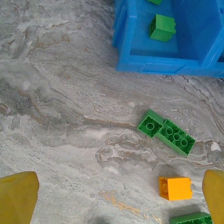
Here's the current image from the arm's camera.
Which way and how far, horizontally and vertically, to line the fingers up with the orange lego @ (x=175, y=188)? Aligning the claw with the orange lego @ (x=175, y=188) in the gripper's frame takes 0.086 meters right and 0.152 meters down.
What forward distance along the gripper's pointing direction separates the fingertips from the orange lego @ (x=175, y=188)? Measured along the approach axis, the fingertips are short of the orange lego @ (x=175, y=188) by 0.132 meters.
